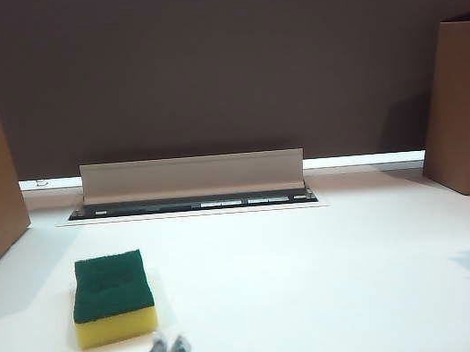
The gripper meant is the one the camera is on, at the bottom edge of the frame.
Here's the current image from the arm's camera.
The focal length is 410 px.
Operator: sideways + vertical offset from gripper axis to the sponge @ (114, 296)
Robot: It's 0.083 metres left and 0.200 metres down in the gripper's frame.
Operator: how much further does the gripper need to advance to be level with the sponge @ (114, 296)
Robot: Something like 0.203 metres.
